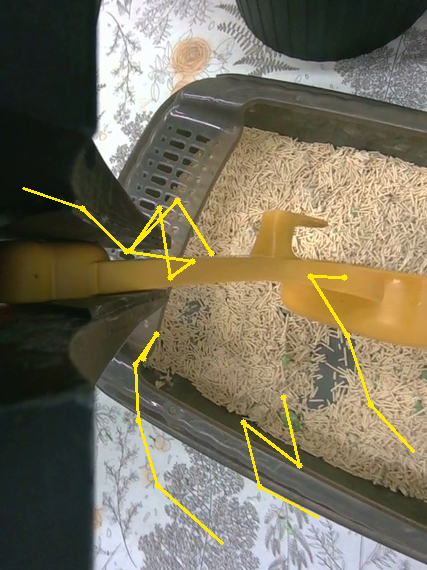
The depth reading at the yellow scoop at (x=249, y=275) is 140 millimeters.
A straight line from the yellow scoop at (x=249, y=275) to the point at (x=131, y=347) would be 153 millimeters long.
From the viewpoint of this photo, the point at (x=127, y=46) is 382 millimeters away.
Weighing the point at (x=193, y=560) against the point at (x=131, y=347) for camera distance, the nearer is the point at (x=131, y=347).
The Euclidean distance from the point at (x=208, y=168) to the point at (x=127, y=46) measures 206 millimeters.
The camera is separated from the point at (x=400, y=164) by 290 millimeters.
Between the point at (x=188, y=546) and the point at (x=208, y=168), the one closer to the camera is the point at (x=208, y=168).
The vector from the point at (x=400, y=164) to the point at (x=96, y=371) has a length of 289 millimeters.
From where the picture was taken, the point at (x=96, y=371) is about 82 millimeters away.
